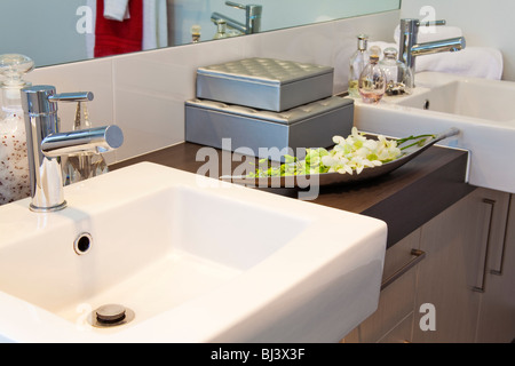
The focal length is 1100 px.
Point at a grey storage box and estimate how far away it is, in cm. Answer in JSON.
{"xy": [268, 126], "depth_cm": 185.0}
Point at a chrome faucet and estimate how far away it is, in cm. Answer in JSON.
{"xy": [56, 143], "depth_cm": 146.8}
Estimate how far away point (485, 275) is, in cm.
225.0
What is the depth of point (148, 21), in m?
1.793
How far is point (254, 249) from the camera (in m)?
1.604
